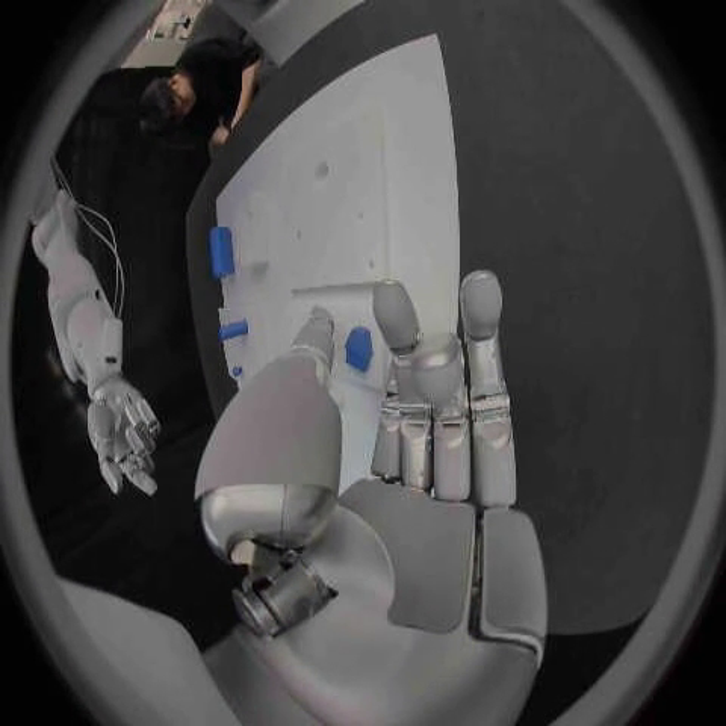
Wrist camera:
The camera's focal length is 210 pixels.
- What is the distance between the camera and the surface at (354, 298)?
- The depth is 16.4 cm.
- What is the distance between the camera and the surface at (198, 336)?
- The depth is 51.9 cm.
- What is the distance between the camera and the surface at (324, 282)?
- The depth is 16.8 cm.
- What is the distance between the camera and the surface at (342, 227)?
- The depth is 14.7 cm.
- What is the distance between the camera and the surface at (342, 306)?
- The depth is 17.1 cm.
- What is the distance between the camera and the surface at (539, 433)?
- The depth is 11.4 cm.
